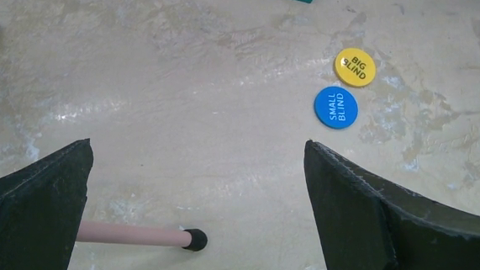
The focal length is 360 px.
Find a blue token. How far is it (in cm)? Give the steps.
Pixel: (334, 108)
Endpoints: (320, 92), (352, 124)
Size in the image = √((352 - 320)² + (124 - 92)²) = 45 px
Actual size ≈ 5.0 cm
Distance = focal length · actual size / size in the image = 360 · 5.0 / 45 = 40.0 cm
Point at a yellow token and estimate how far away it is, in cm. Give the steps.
Pixel: (354, 66)
Endpoints: (338, 54), (372, 81)
Size in the image = √((372 - 338)² + (81 - 54)²) = 43 px
Actual size ≈ 5.1 cm
Distance = focal length · actual size / size in the image = 360 · 5.1 / 43 = 42.7 cm
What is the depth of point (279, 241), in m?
0.36
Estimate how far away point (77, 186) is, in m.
0.13
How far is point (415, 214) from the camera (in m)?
0.08
